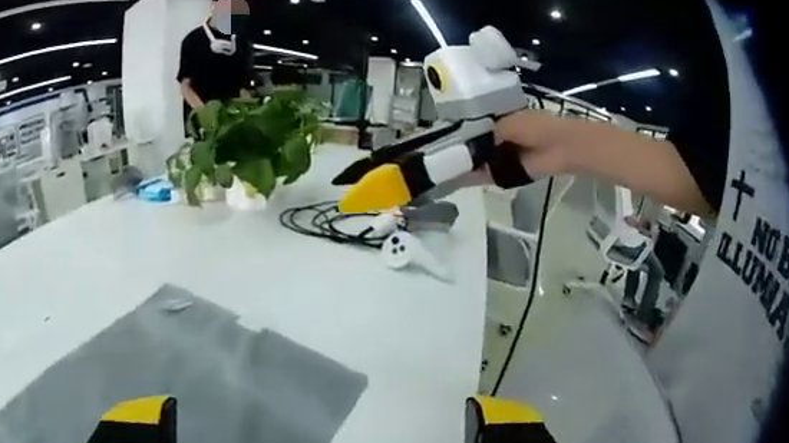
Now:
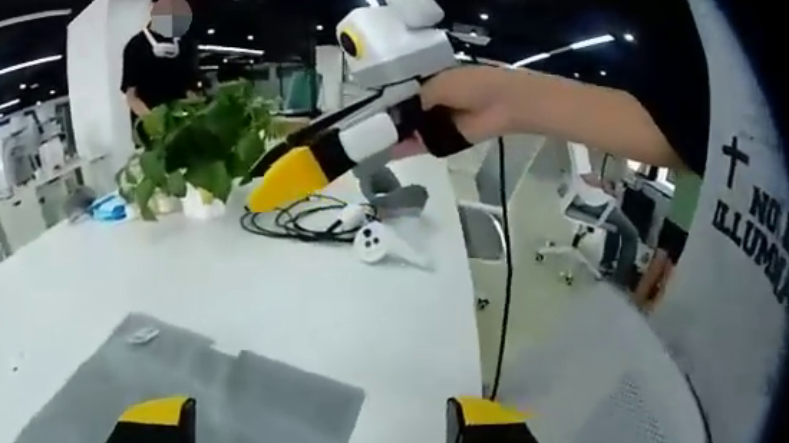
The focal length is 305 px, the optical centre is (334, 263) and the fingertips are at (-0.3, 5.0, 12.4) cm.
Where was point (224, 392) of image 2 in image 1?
[242, 361]
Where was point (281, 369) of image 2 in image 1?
[297, 348]
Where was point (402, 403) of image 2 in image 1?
[403, 394]
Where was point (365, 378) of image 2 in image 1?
[370, 368]
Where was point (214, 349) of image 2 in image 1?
[239, 323]
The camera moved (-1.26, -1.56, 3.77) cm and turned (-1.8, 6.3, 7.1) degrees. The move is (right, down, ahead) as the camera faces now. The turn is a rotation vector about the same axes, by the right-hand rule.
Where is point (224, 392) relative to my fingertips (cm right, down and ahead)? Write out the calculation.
In image 1: (242, 361)
Lens distortion: too large to triangulate
Depth by eye ~ 28.1 cm
Right of the camera ~ -11.3 cm
Down from the camera ~ 13.4 cm
From the fingertips = (right, down, depth) - fingertips = (-11.3, 13.4, 28.1) - (-0.3, 5.0, 12.4) = (-11.0, 8.4, 15.7) cm
Between the fingers? no
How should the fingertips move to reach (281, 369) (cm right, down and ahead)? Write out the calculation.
In image 1: (297, 348)
Lens distortion: too large to triangulate
Depth by eye ~ 31.2 cm
Right of the camera ~ -5.6 cm
Down from the camera ~ 11.5 cm
From the fingertips = (right, down, depth) - fingertips = (-5.6, 11.5, 31.2) - (-0.3, 5.0, 12.4) = (-5.3, 6.5, 18.8) cm
Between the fingers? no
